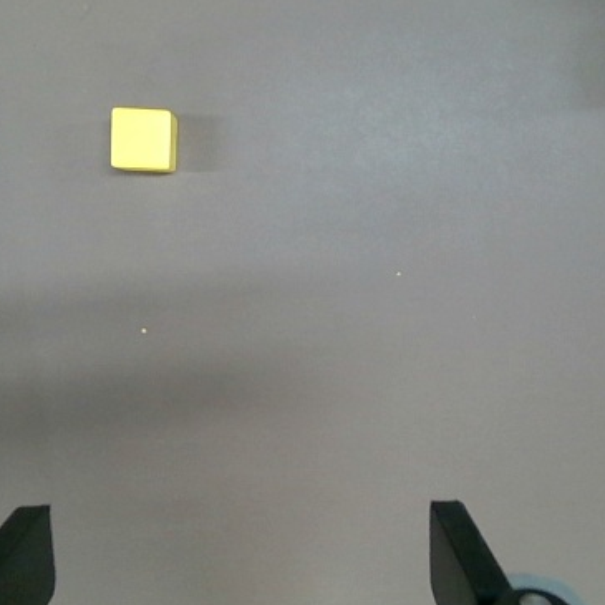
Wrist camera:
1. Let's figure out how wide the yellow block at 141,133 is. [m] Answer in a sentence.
The yellow block at 141,133 is approximately 0.055 m in width.
